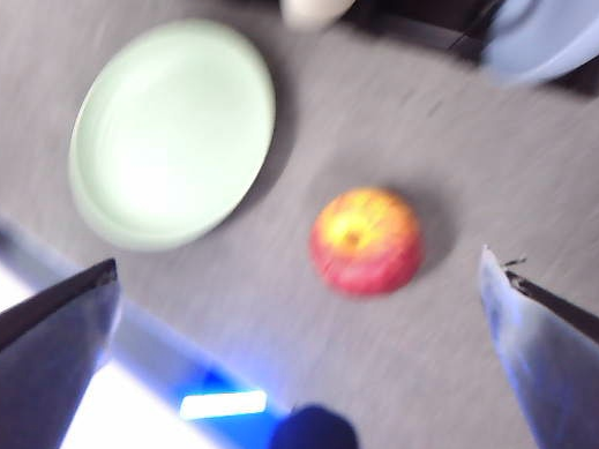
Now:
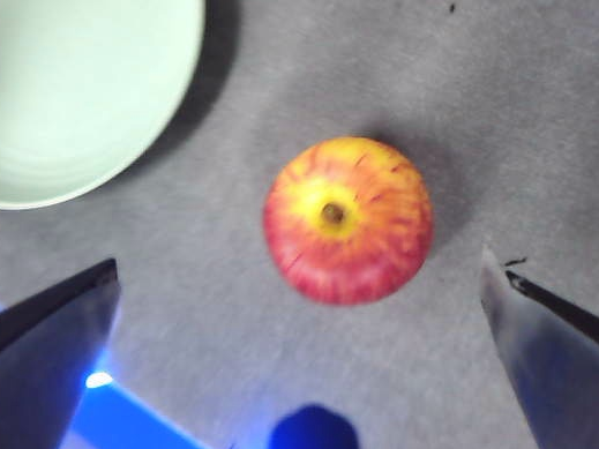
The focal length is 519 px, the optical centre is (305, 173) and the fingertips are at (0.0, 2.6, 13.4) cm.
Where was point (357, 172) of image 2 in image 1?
[368, 206]
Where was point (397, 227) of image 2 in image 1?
[393, 240]
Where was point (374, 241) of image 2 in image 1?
[379, 249]
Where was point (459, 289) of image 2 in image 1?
[450, 293]
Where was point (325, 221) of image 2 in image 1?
[349, 239]
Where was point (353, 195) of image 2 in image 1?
[366, 221]
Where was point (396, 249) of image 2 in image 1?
[393, 253]
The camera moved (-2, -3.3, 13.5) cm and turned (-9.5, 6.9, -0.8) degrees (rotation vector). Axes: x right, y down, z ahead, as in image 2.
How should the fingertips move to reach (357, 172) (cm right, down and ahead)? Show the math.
In image 1: (368, 206)
Lens distortion: small
Corrected for the turn = (368, 206) rotated by (9.5, -6.9, 0.8) degrees = (305, 120)
Disparity in x = 305 - 357 = -52 px
Pixels from centre = 305 - 305 = 0 px
Depth = (focal length * move right - pixels from centre * move ahead) / disparity = (519 * (-2) - 0 * 13.5) / (-52) = (-1038 - 0) / (-52) = -1038 / (-52) = 20.0 cm
Right of the camera = (x - centre x) * depth / focal length = (357 - 305) * 20.0 / 519 = 2.0 cm
Down from the camera = (y - centre y) * depth / focal length = (172 - 173) * 20.0 / 519 = 0.0 cm
Offset = (right, down, depth) - fingertips = (2.0, 0.0, 20.0) - (0.0, 2.6, 13.4) = (2.0, -2.6, 6.6) cm
Between the fingers? no
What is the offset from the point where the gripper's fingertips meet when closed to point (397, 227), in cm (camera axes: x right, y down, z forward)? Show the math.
In image 1: (393, 240)
Lens distortion: small
Corrected for the turn = (393, 240) rotated by (9.5, -6.9, 0.8) degrees = (329, 154)
Disparity in y = 154 - 227 = -73 px
Pixels from centre = 154 - 173 = -19 px
Depth = (focal length * move down - pixels from centre * move ahead) / disparity = (519 * (-3.3) - (-19) * 13.5) / (-73) = (-1712.7 - (-256.5)) / (-73) = -1456.2 / (-73) = 19.9 cm
Right of the camera = (x - centre x) * depth / focal length = (397 - 305) * 19.9 / 519 = 3.5 cm
Down from the camera = (y - centre y) * depth / focal length = (227 - 173) * 19.9 / 519 = 2.1 cm
Offset = (right, down, depth) - fingertips = (3.5, 2.1, 19.9) - (0.0, 2.6, 13.4) = (3.5, -0.5, 6.5) cm
Between the fingers? no
